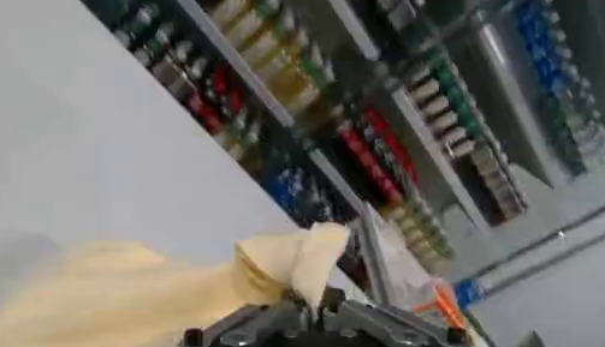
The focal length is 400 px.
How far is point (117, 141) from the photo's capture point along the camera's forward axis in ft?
1.303

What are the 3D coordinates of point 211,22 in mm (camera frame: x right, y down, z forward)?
(-276, -454, 1211)

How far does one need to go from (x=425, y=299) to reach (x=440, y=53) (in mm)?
720

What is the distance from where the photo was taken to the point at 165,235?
0.378 meters

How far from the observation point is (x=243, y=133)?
4.670 feet

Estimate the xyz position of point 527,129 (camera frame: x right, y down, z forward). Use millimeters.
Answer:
(870, -170, 1575)

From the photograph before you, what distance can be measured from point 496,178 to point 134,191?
155.6 centimetres

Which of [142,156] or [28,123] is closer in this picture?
[28,123]

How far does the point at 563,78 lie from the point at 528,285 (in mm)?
2078

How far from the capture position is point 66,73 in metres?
0.391

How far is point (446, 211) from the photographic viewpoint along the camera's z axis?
6.707 feet

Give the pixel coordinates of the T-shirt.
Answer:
(106, 301)

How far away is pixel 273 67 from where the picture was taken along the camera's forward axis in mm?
1312

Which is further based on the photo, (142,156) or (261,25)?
(261,25)

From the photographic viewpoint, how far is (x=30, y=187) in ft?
0.919

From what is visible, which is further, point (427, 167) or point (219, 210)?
point (427, 167)

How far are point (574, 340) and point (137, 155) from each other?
12.809 feet

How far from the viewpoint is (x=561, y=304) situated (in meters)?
3.065
